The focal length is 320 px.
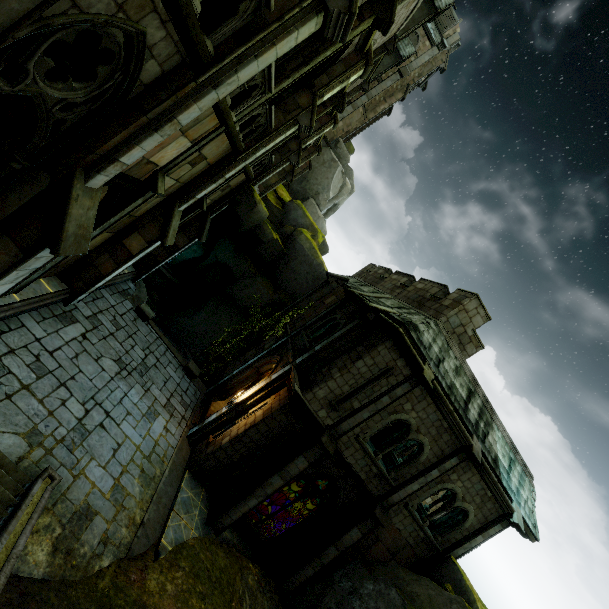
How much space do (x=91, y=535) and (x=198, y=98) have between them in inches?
410

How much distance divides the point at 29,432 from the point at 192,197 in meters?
8.54

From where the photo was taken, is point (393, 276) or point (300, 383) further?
point (393, 276)

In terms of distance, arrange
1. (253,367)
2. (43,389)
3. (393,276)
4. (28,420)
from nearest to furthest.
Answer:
(28,420) → (43,389) → (253,367) → (393,276)

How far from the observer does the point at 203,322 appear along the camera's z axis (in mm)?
21870

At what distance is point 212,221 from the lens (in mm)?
20088

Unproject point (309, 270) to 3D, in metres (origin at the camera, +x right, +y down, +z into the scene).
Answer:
(0.36, -2.56, 23.85)

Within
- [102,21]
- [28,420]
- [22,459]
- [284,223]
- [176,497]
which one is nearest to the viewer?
[102,21]

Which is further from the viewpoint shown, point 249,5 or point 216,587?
point 216,587

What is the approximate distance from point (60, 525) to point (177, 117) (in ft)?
31.1

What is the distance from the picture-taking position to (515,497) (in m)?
13.8

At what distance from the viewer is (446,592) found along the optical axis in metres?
11.5

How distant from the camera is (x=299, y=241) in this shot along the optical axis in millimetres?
23946

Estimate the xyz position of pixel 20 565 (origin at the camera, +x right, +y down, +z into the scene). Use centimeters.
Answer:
(-577, 529, 647)

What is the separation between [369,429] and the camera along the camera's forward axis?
12132 millimetres

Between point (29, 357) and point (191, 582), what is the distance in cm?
795

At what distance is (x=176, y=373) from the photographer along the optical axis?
53.0 feet

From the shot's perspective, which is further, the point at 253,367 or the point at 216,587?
the point at 253,367

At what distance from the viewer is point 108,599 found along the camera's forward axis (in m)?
7.28

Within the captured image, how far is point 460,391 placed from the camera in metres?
12.9

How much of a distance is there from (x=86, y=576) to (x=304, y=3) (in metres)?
12.7

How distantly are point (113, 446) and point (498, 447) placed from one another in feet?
48.7

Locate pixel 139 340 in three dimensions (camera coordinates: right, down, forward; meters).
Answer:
(-7.78, 1.68, 14.94)
